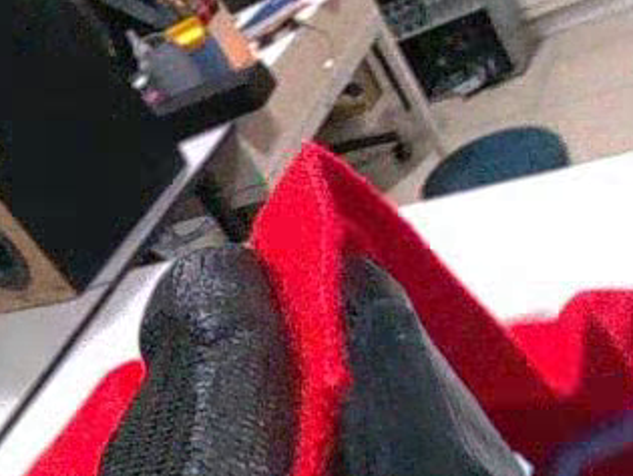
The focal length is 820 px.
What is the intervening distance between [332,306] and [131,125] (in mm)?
926

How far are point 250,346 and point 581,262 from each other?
0.47 meters

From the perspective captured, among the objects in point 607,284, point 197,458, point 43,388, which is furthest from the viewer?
point 43,388

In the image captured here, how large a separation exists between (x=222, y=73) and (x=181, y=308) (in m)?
1.12

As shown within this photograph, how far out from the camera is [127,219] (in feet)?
3.05

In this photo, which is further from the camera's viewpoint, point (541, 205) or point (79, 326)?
point (79, 326)

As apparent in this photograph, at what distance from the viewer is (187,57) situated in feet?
3.76

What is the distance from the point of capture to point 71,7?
0.91 m

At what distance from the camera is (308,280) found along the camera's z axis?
0.07m

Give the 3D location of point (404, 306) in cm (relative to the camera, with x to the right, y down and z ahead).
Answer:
(0.8, 0.6, 7.6)

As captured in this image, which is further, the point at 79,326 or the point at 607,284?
the point at 79,326

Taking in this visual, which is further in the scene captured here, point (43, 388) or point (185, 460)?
point (43, 388)

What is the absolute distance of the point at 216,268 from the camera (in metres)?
0.08

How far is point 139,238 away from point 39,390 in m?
0.23

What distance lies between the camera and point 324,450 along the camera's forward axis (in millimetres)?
62

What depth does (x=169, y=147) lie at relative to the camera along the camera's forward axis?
39.57 inches

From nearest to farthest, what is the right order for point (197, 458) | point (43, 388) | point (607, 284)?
1. point (197, 458)
2. point (607, 284)
3. point (43, 388)

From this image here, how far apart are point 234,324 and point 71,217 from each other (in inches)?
33.08

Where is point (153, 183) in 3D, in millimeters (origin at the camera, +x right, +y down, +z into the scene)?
(-200, -66, 972)

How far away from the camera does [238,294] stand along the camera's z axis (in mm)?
75

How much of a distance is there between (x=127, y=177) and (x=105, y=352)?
0.27m

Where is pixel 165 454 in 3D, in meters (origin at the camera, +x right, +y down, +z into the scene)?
(-0.012, 0.017, 0.061)

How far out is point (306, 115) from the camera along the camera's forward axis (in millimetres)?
1243
